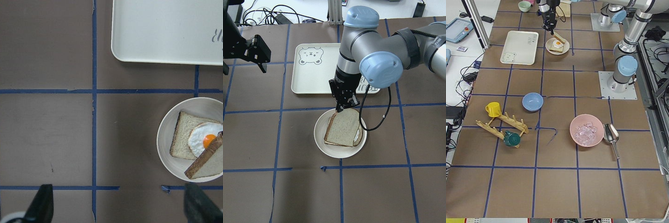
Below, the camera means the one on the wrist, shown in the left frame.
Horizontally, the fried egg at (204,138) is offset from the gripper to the right.
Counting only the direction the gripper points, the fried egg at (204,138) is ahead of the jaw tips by 13 inches.
